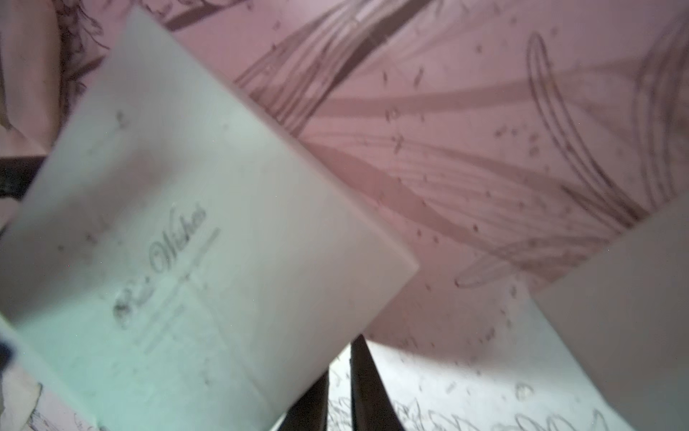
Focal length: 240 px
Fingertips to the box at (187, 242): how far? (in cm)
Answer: 6.7 cm
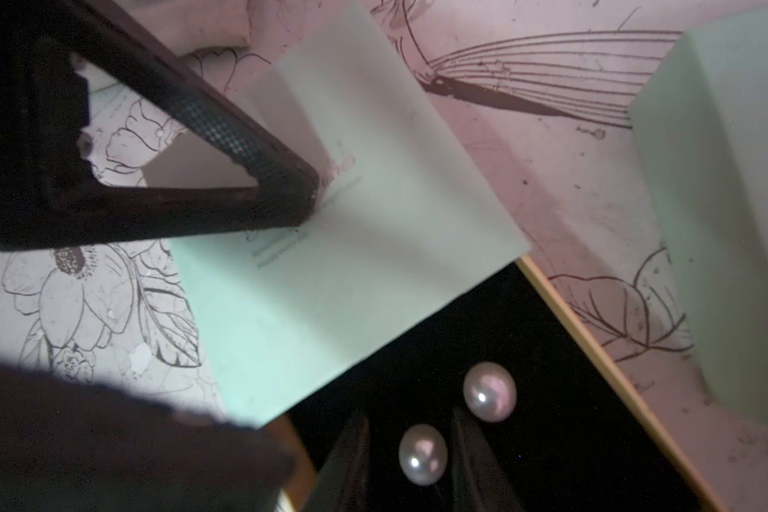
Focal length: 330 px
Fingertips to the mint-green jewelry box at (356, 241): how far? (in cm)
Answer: 5.4 cm
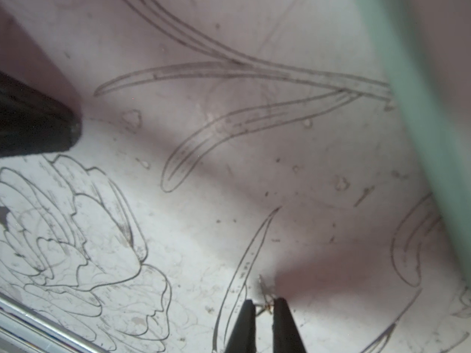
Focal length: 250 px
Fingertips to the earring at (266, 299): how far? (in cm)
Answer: 0.7 cm
